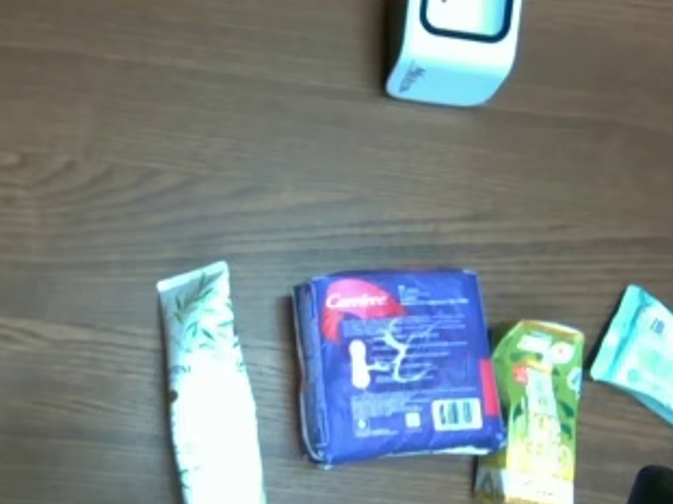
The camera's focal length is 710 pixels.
Prompt: Determine whether the spot at pixel (89, 295) is positioned at a distance of less than 24 centimetres from the camera.
Response: No.

Prompt: Has the spot at pixel (526, 403) got more than 70 centimetres of space between it and the camera?
Response: No.

Prompt: camera to the spot at pixel (317, 448) distance pls
Report lengths in cm.
Response: 45.9 centimetres.

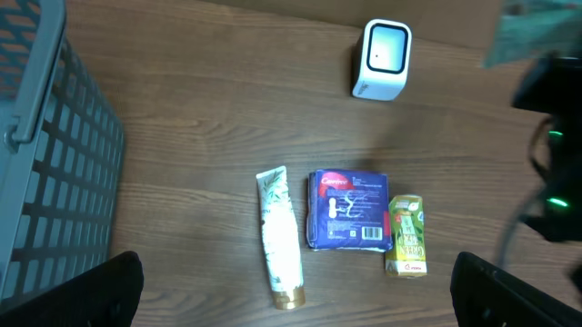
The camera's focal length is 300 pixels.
Prompt: Determine whether the spot at pixel (28, 64) is positioned at a distance of less than 10 centimetres from the camera.
Response: No.

Prompt: Has the spot at pixel (376, 237) got more than 110 centimetres of space between it and the camera?
Response: No.

Prompt: camera to the spot at pixel (530, 257) distance pls
Report lengths in cm.
Response: 55.2 centimetres.

